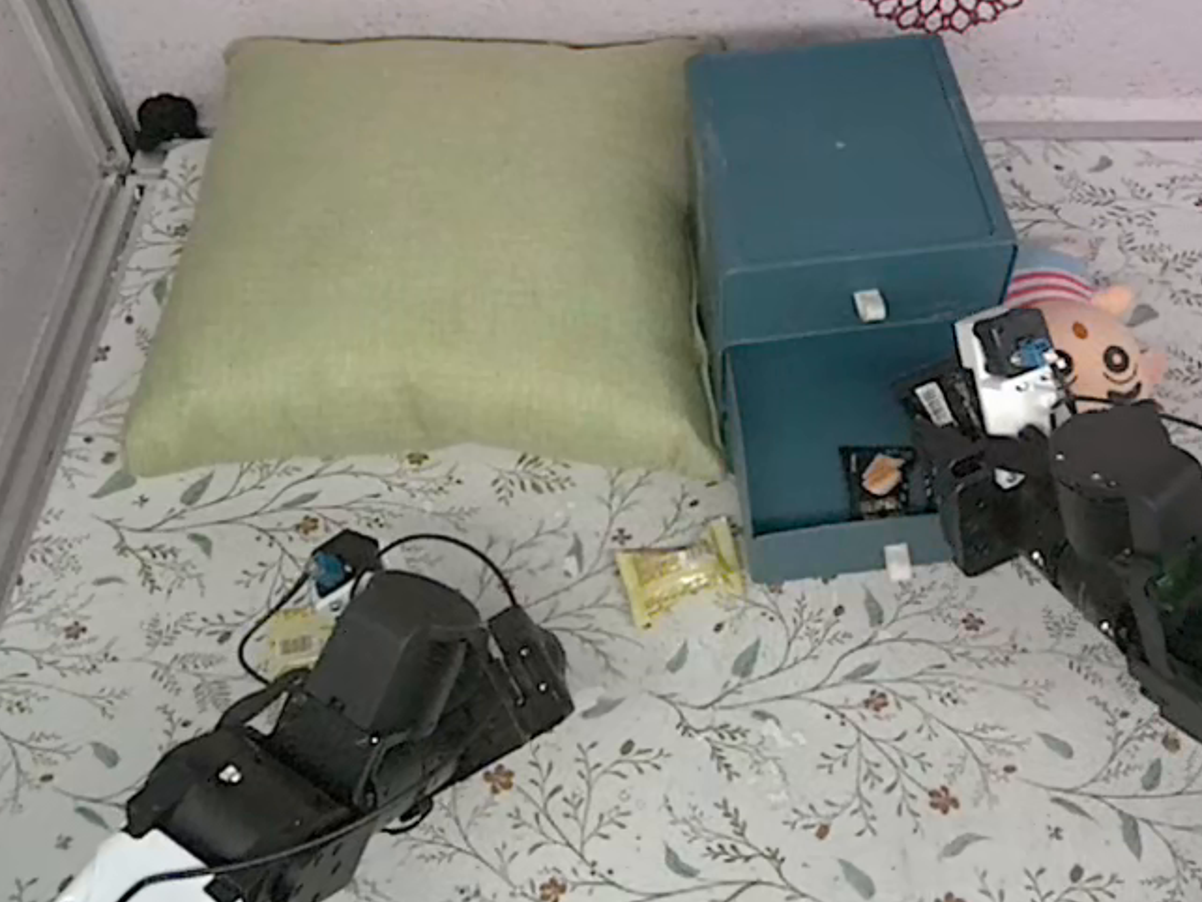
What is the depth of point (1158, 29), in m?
1.22
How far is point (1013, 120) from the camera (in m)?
1.28
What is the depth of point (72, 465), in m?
1.03
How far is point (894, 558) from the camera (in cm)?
86.4
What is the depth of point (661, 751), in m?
0.89
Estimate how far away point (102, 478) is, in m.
1.02
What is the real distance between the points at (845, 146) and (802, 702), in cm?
36.6
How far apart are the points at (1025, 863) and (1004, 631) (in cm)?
15.1
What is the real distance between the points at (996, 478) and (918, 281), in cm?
17.4
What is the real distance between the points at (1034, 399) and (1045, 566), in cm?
8.5
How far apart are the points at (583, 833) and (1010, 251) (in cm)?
44.7
